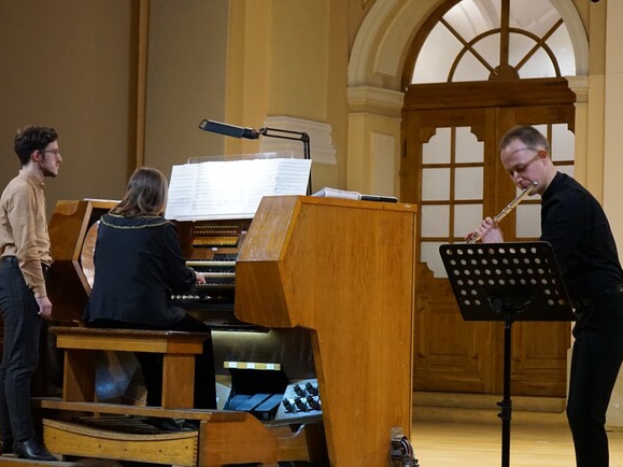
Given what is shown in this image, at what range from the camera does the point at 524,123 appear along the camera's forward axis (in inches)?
527

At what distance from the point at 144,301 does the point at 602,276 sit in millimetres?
1756

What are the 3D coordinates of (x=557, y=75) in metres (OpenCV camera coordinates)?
(1.82, -1.16, 13.06)

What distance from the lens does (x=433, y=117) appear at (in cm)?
1378

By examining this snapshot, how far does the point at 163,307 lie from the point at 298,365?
104cm

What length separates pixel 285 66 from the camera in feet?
40.6

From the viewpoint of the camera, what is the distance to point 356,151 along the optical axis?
43.9 feet

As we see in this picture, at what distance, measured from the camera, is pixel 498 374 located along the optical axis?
520 inches

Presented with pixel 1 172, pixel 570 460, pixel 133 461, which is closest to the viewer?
pixel 133 461

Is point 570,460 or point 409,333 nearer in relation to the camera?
point 409,333

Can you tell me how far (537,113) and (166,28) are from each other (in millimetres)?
2828

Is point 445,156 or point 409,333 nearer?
point 409,333

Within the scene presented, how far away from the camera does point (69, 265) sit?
24.5 feet

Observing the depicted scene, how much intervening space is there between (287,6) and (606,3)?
87.0 inches

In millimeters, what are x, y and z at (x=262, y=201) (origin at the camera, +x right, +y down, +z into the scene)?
(-180, -115, 6425)

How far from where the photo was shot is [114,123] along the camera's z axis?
42.0 ft

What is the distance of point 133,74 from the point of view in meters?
13.0

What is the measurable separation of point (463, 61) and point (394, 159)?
0.92 metres

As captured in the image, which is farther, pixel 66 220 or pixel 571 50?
pixel 571 50

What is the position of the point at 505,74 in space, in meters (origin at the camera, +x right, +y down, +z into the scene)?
(1.46, -1.20, 13.36)

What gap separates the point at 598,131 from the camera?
12.1 metres

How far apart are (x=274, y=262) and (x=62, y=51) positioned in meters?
6.61

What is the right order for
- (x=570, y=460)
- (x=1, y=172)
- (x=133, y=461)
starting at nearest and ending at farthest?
(x=133, y=461)
(x=570, y=460)
(x=1, y=172)
